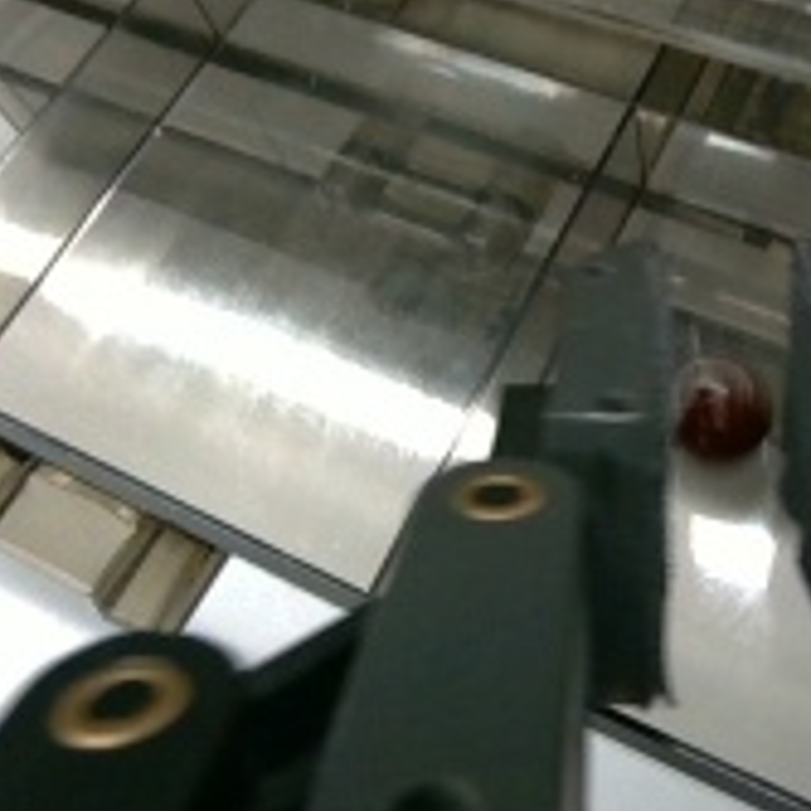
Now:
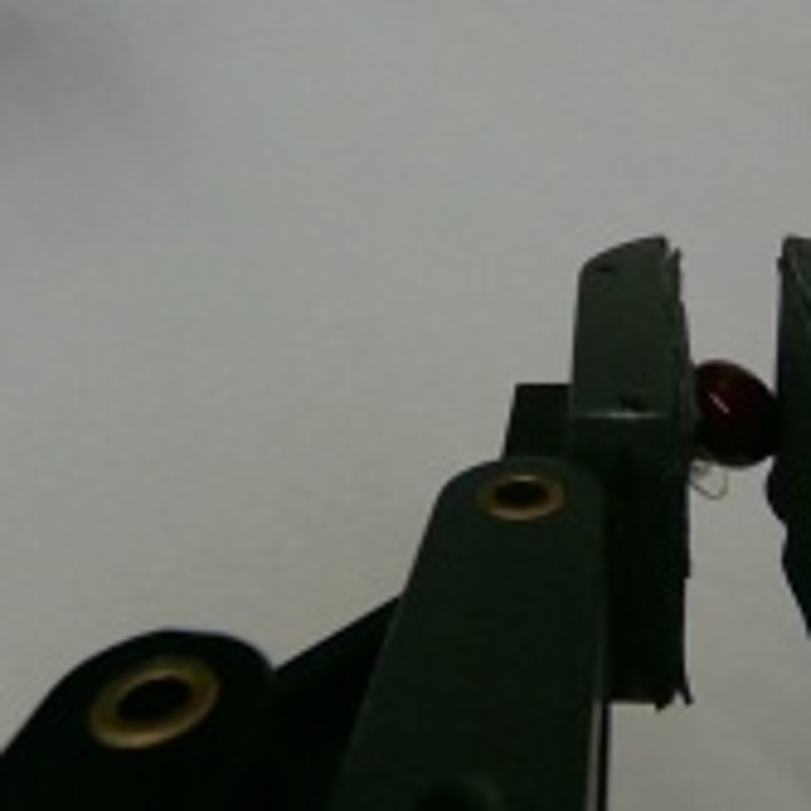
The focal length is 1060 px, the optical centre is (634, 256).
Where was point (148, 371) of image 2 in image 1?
out of view
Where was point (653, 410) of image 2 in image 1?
on the gripper
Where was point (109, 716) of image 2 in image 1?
on the gripper
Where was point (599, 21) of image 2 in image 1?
out of view
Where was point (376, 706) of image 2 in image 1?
on the gripper
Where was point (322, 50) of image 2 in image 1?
out of view
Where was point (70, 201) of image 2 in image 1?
out of view
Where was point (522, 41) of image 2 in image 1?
out of view
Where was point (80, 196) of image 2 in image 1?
out of view
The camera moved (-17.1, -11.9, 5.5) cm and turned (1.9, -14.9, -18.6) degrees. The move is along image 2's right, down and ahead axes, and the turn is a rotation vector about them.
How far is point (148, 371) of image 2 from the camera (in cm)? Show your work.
In image 1: out of view, so can't triangulate
Estimated depth ≈ 27.3 cm
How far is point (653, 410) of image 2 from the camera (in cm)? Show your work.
In image 1: it moves with the camera, so can't triangulate
Estimated depth ≈ 7.7 cm
